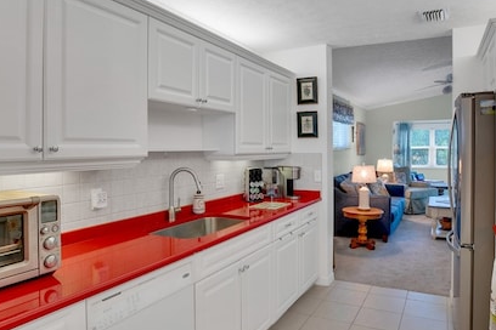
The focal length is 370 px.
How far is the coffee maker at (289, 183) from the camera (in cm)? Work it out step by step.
Edges: (288, 165), (288, 197)
Actual size ≈ 32.7 cm
Apparent size = 197 - 165 = 32 px
Depth = focal length * actual size / apparent size = 370 * 32.7 / 32 = 378.1 cm
